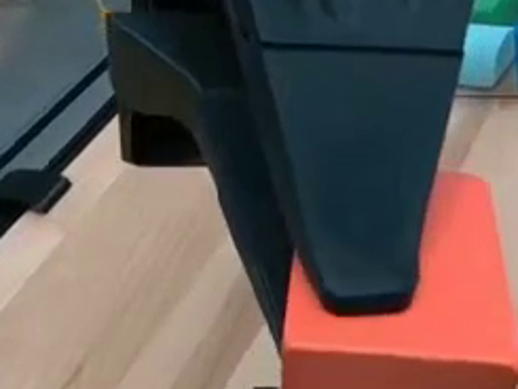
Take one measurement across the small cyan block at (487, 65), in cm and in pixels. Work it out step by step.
True span ≈ 3.0 cm
Endpoints: (484, 87), (493, 26)
Span in pixels = √((493 - 484)² + (87 - 26)²) = 62 px
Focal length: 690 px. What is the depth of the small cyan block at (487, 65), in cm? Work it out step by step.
Depth = focal length × true span / span in pixels = 690 × 3.0 / 62 = 33.4 cm
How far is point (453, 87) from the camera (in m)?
0.094
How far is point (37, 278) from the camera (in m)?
0.345
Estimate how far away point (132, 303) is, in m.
0.312
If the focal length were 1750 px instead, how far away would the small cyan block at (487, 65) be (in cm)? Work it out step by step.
Depth = focal length × true span / span in pixels = 1750 × 3.0 / 62 = 84.7 cm
